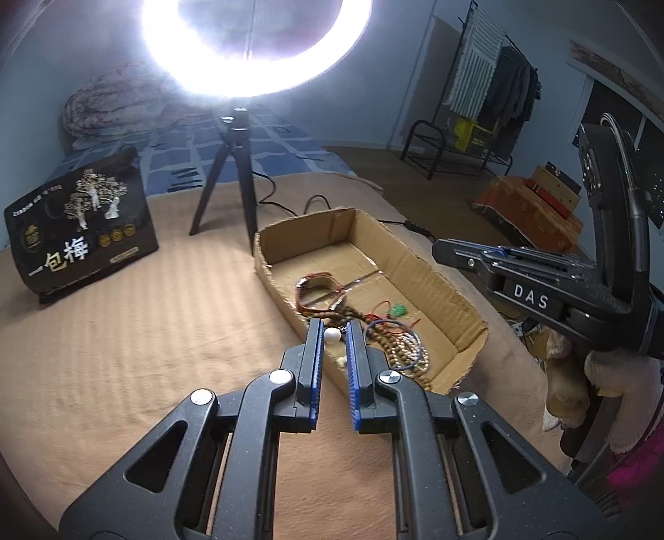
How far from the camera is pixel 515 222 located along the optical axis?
4.184 feet

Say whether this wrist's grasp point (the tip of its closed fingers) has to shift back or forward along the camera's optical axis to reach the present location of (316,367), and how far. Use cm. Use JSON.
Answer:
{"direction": "back", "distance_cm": 4.4}

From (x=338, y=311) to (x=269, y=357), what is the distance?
0.091 meters

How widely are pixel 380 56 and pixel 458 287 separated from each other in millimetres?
1823

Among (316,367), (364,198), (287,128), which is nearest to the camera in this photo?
(316,367)

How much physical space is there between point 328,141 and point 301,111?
0.344 metres

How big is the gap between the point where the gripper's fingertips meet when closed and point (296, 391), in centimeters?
5.6

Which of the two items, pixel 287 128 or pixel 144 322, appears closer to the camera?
pixel 144 322

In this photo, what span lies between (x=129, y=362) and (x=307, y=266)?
0.851 feet

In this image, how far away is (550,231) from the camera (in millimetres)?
1070

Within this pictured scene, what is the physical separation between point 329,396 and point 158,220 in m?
0.379

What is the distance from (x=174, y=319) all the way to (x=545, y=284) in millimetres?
325

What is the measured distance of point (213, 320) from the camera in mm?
263

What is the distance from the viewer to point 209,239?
0.355m

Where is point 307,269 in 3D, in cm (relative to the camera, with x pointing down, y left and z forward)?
(1.0, 3.4, 34.4)

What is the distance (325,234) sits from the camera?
37.4 centimetres

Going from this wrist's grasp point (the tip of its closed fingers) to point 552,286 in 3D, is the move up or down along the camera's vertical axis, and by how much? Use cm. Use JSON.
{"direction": "up", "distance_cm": 2.4}

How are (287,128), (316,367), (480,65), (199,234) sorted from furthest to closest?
(480,65) → (287,128) → (199,234) → (316,367)

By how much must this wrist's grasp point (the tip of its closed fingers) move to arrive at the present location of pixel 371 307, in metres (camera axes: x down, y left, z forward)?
(0.023, -0.050, 0.189)

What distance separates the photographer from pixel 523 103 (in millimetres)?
1406

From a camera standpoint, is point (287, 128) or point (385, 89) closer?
point (287, 128)

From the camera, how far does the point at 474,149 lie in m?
1.829

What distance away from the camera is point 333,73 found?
1382 mm

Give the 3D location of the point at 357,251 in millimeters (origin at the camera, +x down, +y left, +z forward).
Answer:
(-17, -39, 392)

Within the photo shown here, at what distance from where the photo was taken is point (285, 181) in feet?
1.730

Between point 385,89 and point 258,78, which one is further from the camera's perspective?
point 385,89

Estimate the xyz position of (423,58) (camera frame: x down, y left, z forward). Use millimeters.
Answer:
(-1645, -737, 1483)
